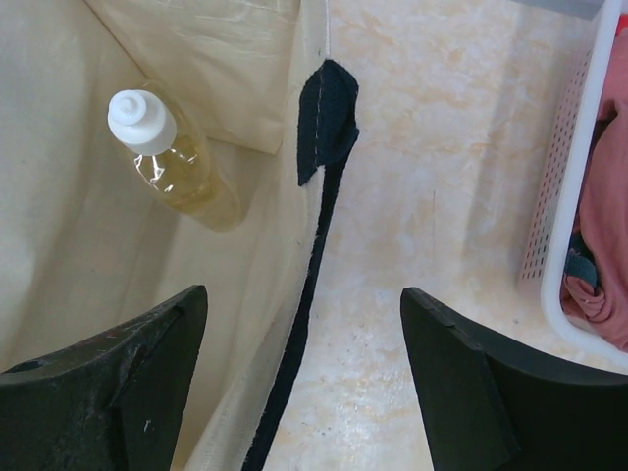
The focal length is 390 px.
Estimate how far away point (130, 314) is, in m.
0.356
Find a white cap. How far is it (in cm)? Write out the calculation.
Pixel: (140, 122)
Edges: (142, 90), (142, 154)
Size in pixels = 154 - 90 = 64 px
Real size ~ 3.4 cm
Distance from the camera = focal length * real size / size in pixels = 390 * 3.4 / 64 = 20.7 cm
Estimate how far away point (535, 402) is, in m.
0.062
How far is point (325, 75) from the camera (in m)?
0.130
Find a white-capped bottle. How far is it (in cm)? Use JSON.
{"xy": [164, 142], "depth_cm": 21.0}
